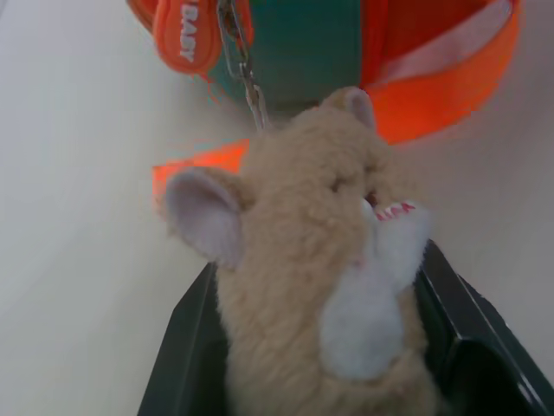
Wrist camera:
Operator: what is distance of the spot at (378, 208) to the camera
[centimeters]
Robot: 7.1 centimeters.
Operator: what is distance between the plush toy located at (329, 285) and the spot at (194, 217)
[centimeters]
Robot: 2.7 centimeters.
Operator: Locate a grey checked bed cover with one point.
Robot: No grey checked bed cover in view.
